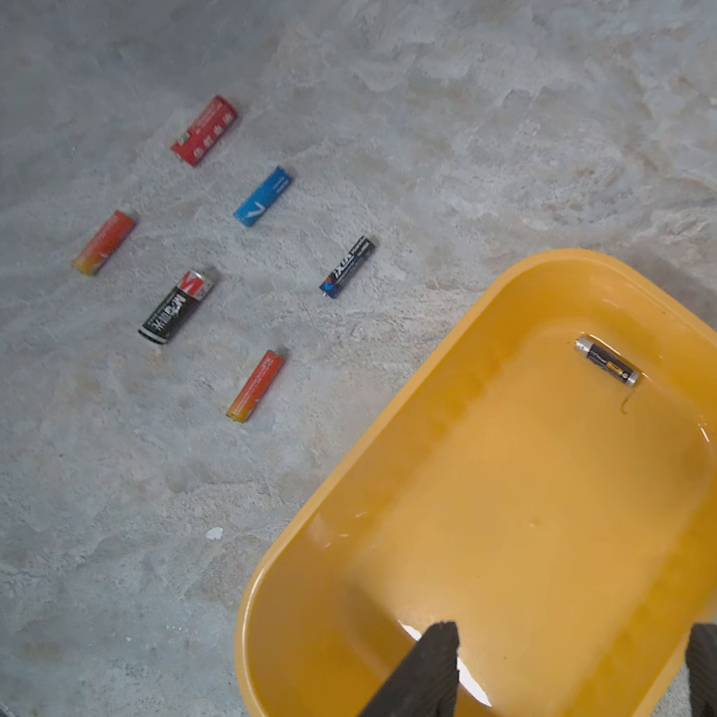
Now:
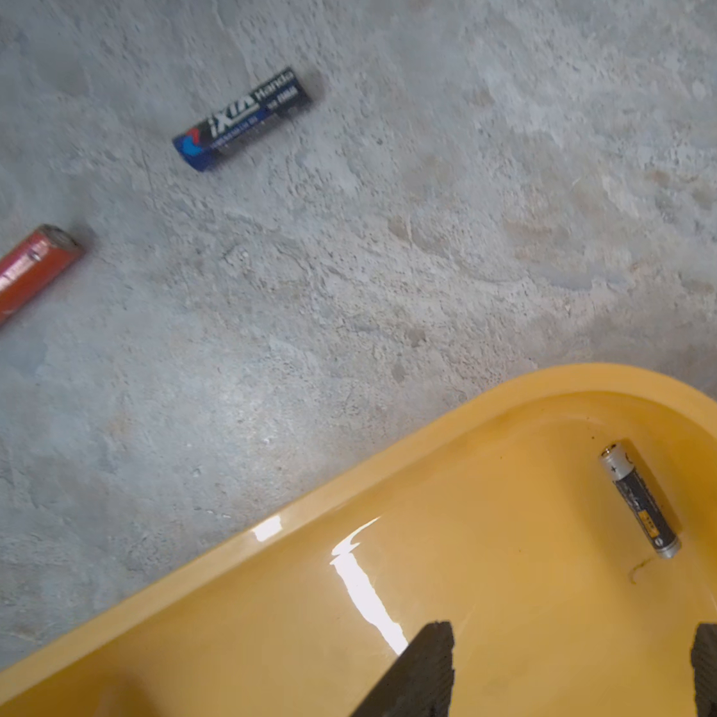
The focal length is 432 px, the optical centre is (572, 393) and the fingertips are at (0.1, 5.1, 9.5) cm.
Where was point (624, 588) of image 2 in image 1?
[620, 418]
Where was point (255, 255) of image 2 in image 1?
[365, 327]
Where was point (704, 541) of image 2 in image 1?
[655, 366]
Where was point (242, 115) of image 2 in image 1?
[347, 263]
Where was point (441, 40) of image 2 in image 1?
[425, 197]
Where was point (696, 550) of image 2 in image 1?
[652, 374]
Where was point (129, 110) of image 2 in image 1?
[293, 288]
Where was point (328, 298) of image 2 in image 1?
[406, 332]
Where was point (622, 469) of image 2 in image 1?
[587, 345]
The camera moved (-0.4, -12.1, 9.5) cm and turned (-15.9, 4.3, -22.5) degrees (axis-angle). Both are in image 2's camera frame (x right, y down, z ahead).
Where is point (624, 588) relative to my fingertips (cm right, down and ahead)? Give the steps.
Same point in image 1: (620, 418)
Lens distortion: small
Corrected for the turn = (620, 418) rotated by (15.9, -4.3, 22.5) degrees = (599, 310)
Parallax in y = 310 − 588 = -278 px
Pixels from centre = 310 − 393 = -83 px
Depth = (focal length × move down − pixels from centre × move ahead) ÷ parallax = (432 × (-12.1) − (-83) × 9.5) ÷ (-278) = (-5227.2 − (-788.5)) ÷ (-278) = -4438.7 ÷ (-278) = 16.0 cm
Right of the camera ≈ 1.9 cm
Down from the camera ≈ 6.7 cm
Offset = (right, down, depth) − fingertips = (1.9, 6.7, 16.0) − (0.1, 5.1, 9.5) = (1.8, 1.6, 6.5) cm
Would closing now pinch that exact spot? no
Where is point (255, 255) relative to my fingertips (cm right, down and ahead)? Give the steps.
Same point in image 1: (365, 327)
Lens distortion: small
Corrected for the turn = (365, 327) rotated by (15.9, -4.3, 22.5) degrees = (371, 96)
Parallax in y = 96 − 255 = -159 px
Pixels from centre = 96 − 393 = -297 px
Depth = (focal length × move down − pixels from centre × move ahead) ÷ parallax = (432 × (-12.1) − (-297) × 9.5) ÷ (-159) = (-5227.2 − (-2821.5)) ÷ (-159) = -2405.7 ÷ (-159) = 15.1 cm
Right of the camera ≈ -11.0 cm
Down from the camera ≈ -4.6 cm
Offset = (right, down, depth) − fingertips = (-11.0, -4.6, 15.1) − (0.1, 5.1, 9.5) = (-11.1, -9.7, 5.6) cm
Would closing now pinch that exact spot? no
